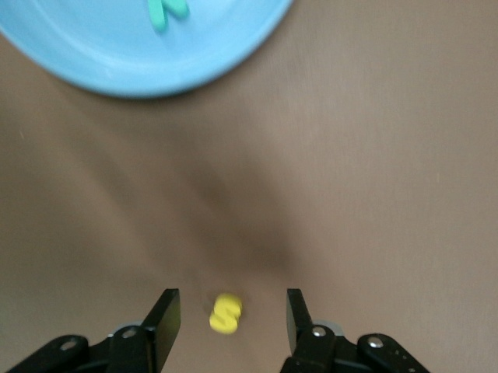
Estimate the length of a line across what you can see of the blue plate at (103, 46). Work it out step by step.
Physical size ≈ 13.0 cm
Opposite edges: (19, 48), (255, 48)
Size in pixels = 255 - 19 = 236 px
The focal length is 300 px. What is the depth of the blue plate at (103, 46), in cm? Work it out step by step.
Distance from the camera = focal length * physical size / size in pixels = 300 * 13.0 / 236 = 16.5 cm
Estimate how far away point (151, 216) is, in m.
0.210
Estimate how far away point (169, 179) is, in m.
0.204
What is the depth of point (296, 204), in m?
0.204
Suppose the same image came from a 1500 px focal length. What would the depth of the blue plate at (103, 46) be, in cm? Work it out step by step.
Distance from the camera = focal length * physical size / size in pixels = 1500 * 13.0 / 236 = 82.6 cm
